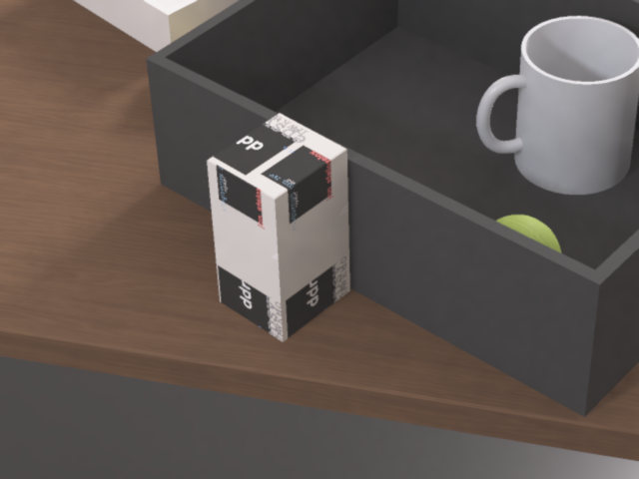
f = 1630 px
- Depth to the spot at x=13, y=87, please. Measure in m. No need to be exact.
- 1.4 m
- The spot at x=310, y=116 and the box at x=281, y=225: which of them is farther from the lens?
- The spot at x=310, y=116
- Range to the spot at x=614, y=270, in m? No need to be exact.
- 1.0 m
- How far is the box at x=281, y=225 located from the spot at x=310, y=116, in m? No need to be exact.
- 0.3 m
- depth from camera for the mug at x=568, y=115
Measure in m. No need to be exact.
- 1.2 m
